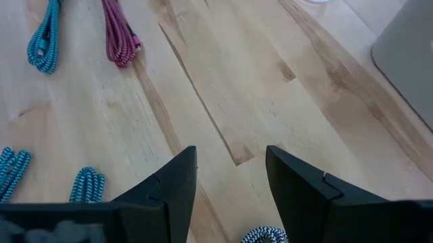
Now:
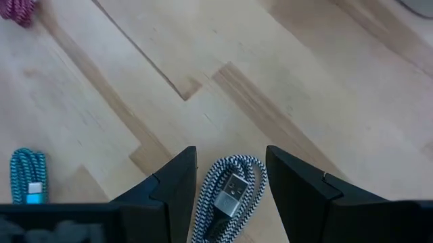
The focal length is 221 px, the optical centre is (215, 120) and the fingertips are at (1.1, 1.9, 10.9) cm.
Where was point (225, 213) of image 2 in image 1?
out of view
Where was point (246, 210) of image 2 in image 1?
out of view
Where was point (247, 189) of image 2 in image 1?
out of view
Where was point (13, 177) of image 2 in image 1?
[78, 193]
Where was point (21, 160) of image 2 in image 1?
[87, 179]
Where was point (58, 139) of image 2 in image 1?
[119, 167]
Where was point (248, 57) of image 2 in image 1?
[297, 143]
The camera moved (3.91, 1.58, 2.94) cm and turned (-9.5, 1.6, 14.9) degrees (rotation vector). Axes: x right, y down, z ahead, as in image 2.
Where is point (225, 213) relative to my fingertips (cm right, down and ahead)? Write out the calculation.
Match in image 1: out of view, so can't triangulate
Depth: about 13.7 cm
Right of the camera = (x - centre x) * depth / focal length = (225 - 215) * 13.7 / 221 = 0.6 cm
Down from the camera = (y - centre y) * depth / focal length = (213 - 120) * 13.7 / 221 = 5.8 cm
Offset = (right, down, depth) - fingertips = (0.6, 5.8, 13.7) - (1.1, 1.9, 10.9) = (-0.5, 3.9, 2.8) cm
Between the fingers? no
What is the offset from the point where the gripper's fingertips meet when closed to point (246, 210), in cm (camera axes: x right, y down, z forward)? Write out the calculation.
Match in image 1: out of view, so can't triangulate
Depth: about 14.1 cm
Right of the camera = (x - centre x) * depth / focal length = (246 - 215) * 14.1 / 221 = 2.0 cm
Down from the camera = (y - centre y) * depth / focal length = (210 - 120) * 14.1 / 221 = 5.7 cm
Offset = (right, down, depth) - fingertips = (2.0, 5.7, 14.1) - (1.1, 1.9, 10.9) = (0.9, 3.8, 3.2) cm
Between the fingers? no
